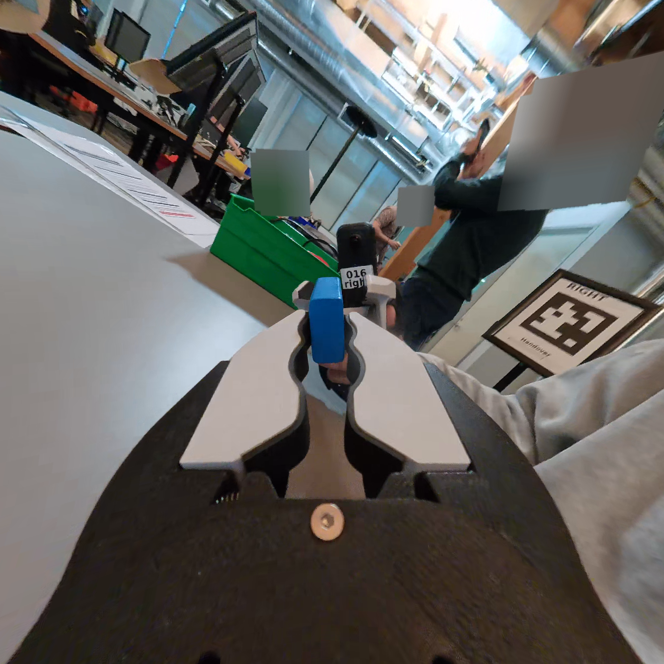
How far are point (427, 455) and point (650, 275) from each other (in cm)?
377.6

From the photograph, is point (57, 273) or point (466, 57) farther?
point (466, 57)

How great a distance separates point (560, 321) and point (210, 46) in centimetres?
127.9

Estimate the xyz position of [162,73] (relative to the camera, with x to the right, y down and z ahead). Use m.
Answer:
(-1.193, -1.818, 1.959)

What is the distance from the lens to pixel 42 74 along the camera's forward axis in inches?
69.87

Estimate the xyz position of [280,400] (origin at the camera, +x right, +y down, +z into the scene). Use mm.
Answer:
(-15, 19, 79)

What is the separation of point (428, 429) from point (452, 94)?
17.454 feet

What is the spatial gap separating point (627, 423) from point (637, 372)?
7.3 centimetres

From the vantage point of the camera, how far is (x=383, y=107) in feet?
14.769

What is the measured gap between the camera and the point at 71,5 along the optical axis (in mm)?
2534

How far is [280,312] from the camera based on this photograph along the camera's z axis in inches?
18.22

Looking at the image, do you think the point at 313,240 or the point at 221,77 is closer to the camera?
the point at 313,240

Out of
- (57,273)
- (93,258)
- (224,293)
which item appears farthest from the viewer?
(224,293)

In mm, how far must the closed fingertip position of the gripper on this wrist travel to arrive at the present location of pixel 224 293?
286

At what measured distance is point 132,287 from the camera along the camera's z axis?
26.5cm

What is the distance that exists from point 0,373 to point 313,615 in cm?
19.4

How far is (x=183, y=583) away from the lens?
43 millimetres

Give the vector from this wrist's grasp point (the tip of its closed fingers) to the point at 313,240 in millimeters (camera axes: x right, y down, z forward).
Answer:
(-42, -209, 522)

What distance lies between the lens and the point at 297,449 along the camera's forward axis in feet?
0.238

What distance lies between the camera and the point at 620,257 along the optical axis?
2.530m

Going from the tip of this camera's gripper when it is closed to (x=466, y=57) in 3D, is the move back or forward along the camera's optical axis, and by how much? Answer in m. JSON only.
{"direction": "forward", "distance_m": 2.167}

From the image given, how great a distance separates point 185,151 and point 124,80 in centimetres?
346.7

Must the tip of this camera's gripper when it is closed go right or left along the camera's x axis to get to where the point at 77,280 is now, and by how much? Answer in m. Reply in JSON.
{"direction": "left", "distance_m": 0.206}

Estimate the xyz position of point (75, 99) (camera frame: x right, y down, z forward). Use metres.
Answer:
(-3.362, -3.054, 3.652)

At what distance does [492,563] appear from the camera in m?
0.045

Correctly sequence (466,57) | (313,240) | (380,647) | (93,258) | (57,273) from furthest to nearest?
(466,57), (313,240), (93,258), (57,273), (380,647)

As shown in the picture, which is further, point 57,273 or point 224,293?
point 224,293
